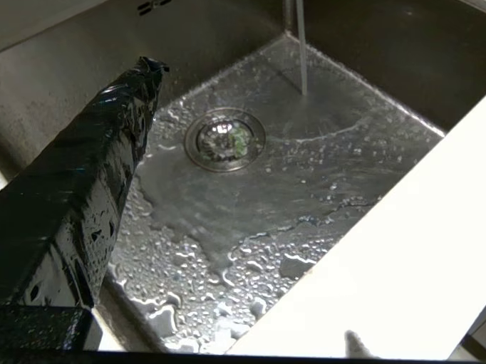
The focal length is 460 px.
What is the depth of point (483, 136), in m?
0.412
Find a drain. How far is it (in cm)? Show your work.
Position in the image: (226, 135)
Edge pixels: (184, 139), (265, 139)
Span in the image = 265 - 184 = 81 px
True span: about 11.9 cm
Depth = focal length * true span / span in the image = 460 * 11.9 / 81 = 67.6 cm
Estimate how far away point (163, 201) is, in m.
0.624
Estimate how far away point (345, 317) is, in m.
0.315
